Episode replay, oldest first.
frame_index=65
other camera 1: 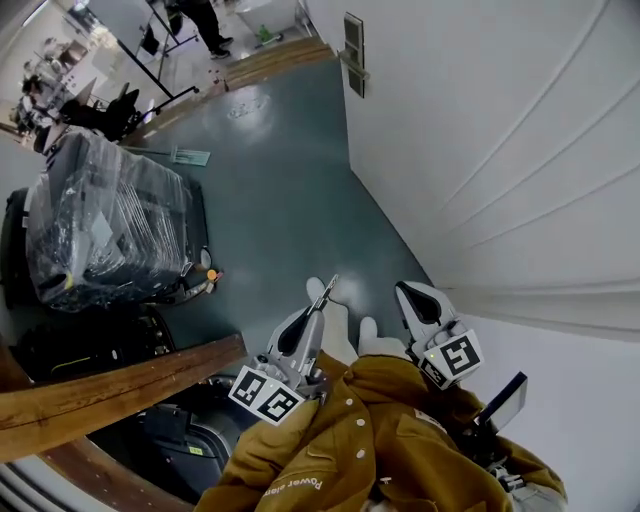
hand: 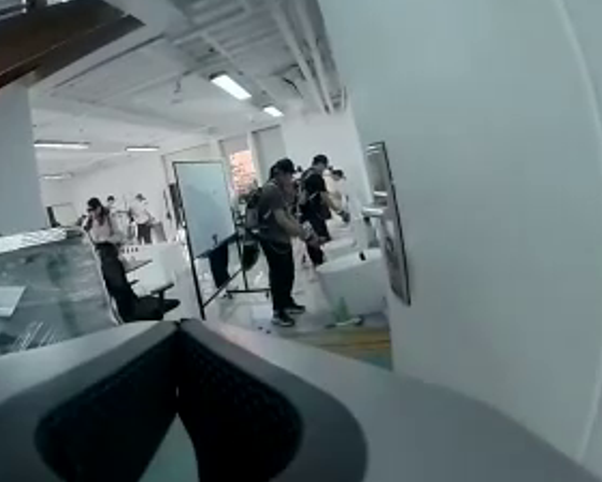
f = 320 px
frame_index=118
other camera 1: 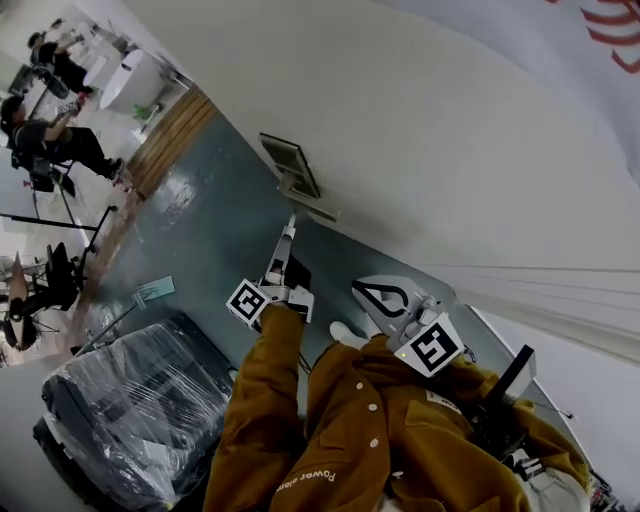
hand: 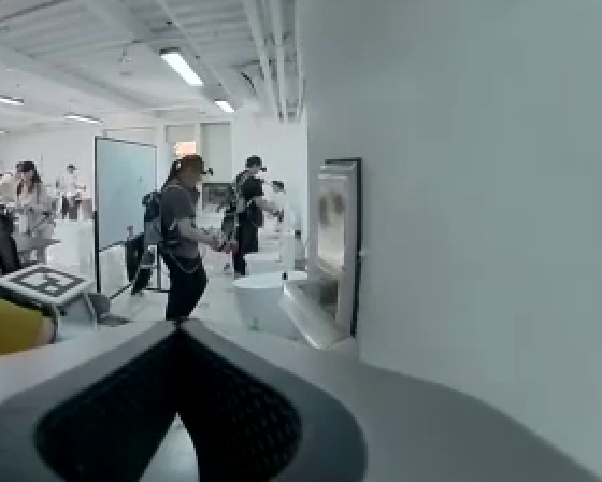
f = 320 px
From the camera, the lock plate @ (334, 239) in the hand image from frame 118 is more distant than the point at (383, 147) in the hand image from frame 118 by 0.2 feet.
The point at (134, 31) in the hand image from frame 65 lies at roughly 5.9 feet from the camera.
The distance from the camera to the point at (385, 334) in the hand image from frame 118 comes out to 0.9 feet.
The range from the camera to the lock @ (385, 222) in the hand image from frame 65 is 2.4 feet.
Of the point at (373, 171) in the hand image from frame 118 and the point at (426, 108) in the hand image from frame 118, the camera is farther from the point at (373, 171) in the hand image from frame 118.
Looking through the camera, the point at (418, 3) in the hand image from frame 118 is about 0.7 feet away.
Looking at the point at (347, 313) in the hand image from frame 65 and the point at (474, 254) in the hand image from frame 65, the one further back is the point at (347, 313) in the hand image from frame 65.
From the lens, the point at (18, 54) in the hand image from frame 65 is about 2.5 feet away.
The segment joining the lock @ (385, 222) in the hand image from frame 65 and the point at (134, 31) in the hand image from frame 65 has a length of 7.3 feet.
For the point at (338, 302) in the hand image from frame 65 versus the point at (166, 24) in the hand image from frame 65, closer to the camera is the point at (166, 24) in the hand image from frame 65.
